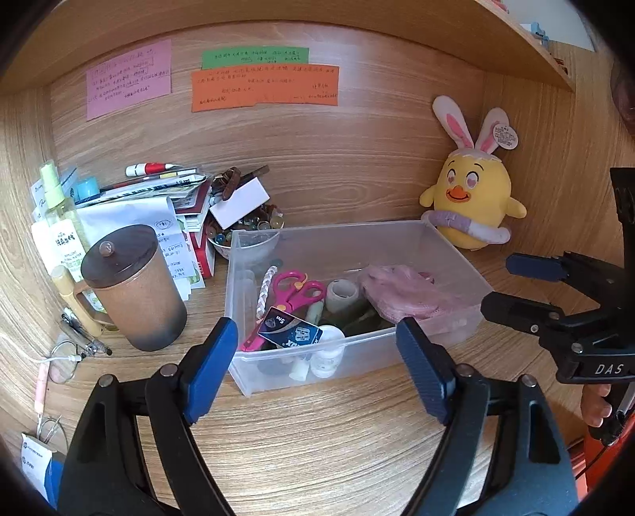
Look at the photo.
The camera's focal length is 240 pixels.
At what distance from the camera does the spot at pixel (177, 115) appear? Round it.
Roughly 25 cm.
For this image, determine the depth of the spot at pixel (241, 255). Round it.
Roughly 28 cm.
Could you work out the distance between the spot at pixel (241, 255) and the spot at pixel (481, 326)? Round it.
Roughly 32 cm.
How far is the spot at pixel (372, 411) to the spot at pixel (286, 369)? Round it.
Roughly 9 cm.
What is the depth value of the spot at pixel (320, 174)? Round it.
Roughly 37 cm.
